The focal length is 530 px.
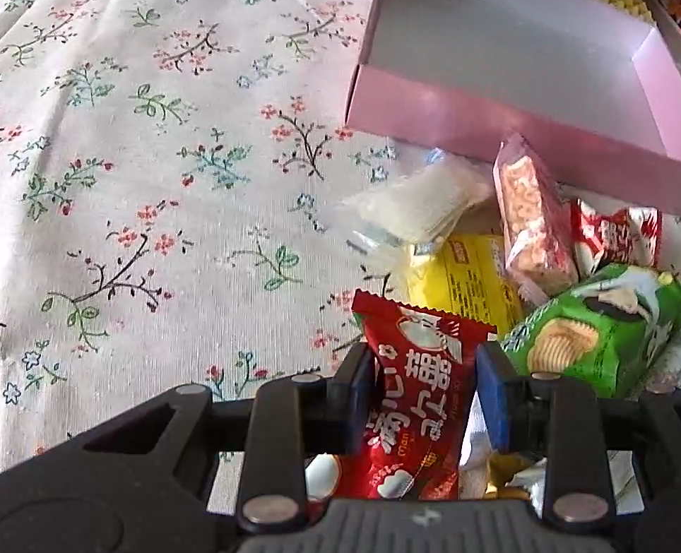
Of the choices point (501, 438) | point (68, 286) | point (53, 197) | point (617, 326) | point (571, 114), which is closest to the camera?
point (501, 438)

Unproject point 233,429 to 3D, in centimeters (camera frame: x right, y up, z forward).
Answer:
(-2.2, -3.0, 9.9)

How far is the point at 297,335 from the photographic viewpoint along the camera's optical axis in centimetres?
22.9

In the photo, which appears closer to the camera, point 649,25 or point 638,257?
point 638,257

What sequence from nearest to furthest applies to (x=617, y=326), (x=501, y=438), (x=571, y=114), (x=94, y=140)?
(x=501, y=438)
(x=617, y=326)
(x=94, y=140)
(x=571, y=114)

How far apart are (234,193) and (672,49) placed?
1336mm

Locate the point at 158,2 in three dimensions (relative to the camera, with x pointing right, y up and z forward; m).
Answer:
(-0.140, 0.193, 0.329)

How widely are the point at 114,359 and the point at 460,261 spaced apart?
16.1cm

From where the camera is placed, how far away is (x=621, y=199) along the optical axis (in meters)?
0.302

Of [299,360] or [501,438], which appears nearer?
[501,438]

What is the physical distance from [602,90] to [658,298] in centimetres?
24.1

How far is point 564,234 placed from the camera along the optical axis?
0.246m

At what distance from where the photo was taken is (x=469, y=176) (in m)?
0.268

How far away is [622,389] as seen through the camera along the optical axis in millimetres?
189

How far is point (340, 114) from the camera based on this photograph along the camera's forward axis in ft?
0.983

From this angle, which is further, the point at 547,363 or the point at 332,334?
the point at 332,334

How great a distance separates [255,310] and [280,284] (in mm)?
17

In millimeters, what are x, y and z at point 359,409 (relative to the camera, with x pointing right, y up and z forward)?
(4, -29, 114)

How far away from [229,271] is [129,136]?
105 millimetres

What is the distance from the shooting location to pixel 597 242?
24.3 centimetres

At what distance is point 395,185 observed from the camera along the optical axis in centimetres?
25.1

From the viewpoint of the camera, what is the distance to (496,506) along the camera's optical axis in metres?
0.061

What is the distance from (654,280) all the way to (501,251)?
0.077 metres
